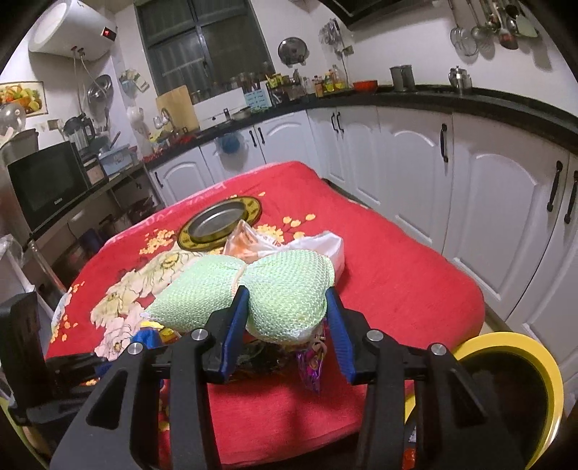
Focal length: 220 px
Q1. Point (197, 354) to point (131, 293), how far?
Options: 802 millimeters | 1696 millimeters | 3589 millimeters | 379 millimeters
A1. 379 millimeters

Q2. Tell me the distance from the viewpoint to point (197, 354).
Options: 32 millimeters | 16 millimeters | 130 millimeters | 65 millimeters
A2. 65 millimeters

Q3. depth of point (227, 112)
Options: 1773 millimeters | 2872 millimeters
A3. 1773 millimeters

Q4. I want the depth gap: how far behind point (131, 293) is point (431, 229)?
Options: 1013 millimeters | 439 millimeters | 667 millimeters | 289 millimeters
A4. 439 millimeters

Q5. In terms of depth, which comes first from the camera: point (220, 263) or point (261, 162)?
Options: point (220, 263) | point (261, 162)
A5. point (220, 263)

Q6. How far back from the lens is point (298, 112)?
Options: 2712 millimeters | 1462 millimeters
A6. 1462 millimeters

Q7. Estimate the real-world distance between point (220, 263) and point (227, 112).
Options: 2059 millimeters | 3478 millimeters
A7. 2059 millimeters

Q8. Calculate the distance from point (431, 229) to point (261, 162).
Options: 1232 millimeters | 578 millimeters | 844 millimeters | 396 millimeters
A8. 1232 millimeters

